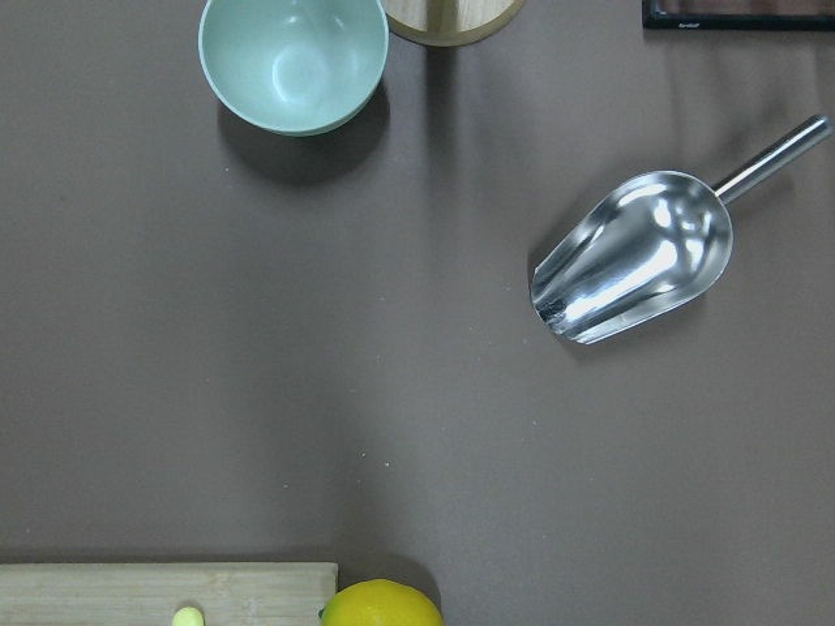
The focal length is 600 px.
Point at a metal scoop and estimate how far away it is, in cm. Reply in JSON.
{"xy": [650, 248], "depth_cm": 44.6}
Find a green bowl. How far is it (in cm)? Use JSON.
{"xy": [294, 65], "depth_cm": 47.3}
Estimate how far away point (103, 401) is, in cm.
46.6
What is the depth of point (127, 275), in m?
0.472
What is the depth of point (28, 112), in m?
0.479
